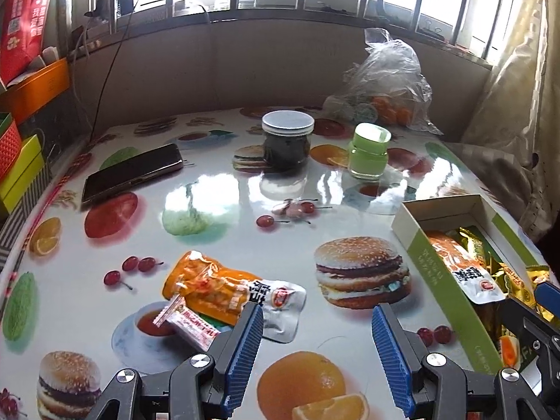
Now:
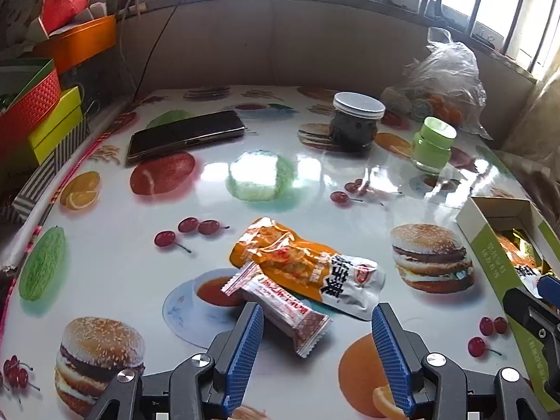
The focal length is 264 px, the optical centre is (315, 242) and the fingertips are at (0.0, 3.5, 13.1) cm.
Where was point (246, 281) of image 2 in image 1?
[171, 313]
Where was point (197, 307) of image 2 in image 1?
[137, 338]
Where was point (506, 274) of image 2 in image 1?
[444, 280]
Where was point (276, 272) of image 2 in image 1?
[200, 302]
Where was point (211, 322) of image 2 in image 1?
[148, 350]
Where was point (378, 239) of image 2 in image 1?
[302, 260]
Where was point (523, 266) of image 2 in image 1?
[466, 269]
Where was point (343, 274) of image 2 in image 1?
[260, 300]
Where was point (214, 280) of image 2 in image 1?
[150, 313]
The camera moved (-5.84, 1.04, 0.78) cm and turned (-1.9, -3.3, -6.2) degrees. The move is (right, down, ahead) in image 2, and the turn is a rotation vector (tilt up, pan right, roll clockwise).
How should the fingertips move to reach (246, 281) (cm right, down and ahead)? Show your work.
In image 1: (171, 313)
Lens distortion: too large to triangulate
Depth ≈ 17.7 cm
Right of the camera = (x - centre x) × depth / focal length = (246 - 315) × 17.7 / 264 = -4.6 cm
Down from the camera = (y - centre y) × depth / focal length = (281 - 242) × 17.7 / 264 = 2.6 cm
From the fingertips = (right, down, depth) - fingertips = (-4.6, 2.6, 17.7) - (0.0, 3.5, 13.1) = (-4.6, -0.9, 4.6) cm
Between the fingers? no
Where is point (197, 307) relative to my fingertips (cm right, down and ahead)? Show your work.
In image 1: (137, 338)
Lens distortion: too large to triangulate
Depth ≈ 17.5 cm
Right of the camera ≈ -8.6 cm
Down from the camera ≈ 4.7 cm
From the fingertips = (right, down, depth) - fingertips = (-8.6, 4.7, 17.5) - (0.0, 3.5, 13.1) = (-8.6, 1.2, 4.4) cm
Between the fingers? no
